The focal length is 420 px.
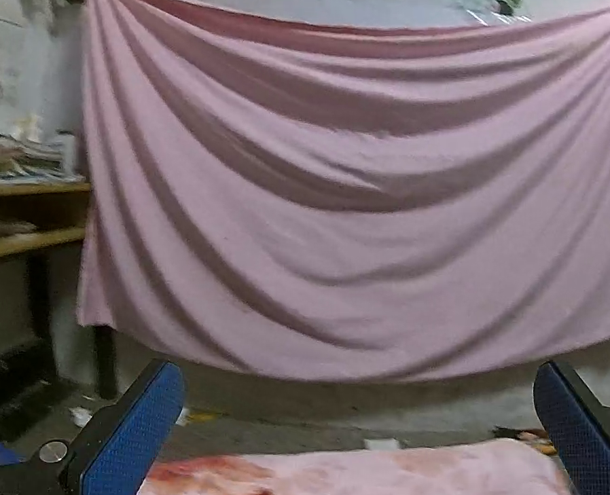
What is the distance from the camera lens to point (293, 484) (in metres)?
0.310

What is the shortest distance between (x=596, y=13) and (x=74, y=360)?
207.3 cm

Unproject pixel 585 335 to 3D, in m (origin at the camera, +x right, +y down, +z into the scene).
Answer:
(0.803, 0.260, 0.992)

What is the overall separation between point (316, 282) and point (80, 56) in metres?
1.060

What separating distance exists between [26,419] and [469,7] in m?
1.811

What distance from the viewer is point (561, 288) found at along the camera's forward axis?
3.231 feet

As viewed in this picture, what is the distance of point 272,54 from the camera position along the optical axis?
100.9cm

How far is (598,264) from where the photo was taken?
96.1cm

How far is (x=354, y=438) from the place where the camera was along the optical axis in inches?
44.99

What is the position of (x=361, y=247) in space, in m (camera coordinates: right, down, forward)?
(0.143, 0.000, 1.060)

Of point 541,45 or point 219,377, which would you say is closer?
point 541,45

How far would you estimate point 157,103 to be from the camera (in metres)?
1.048

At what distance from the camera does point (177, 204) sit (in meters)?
1.045

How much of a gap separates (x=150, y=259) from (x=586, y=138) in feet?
4.087

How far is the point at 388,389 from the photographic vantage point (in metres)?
1.167

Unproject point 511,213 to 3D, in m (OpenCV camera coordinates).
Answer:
(0.547, -0.091, 1.010)

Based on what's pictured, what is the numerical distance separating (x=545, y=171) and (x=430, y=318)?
1.690 feet

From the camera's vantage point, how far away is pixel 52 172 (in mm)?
1007

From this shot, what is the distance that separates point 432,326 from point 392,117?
55.1 centimetres

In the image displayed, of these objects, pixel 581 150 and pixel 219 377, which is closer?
pixel 581 150

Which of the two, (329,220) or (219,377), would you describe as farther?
(219,377)
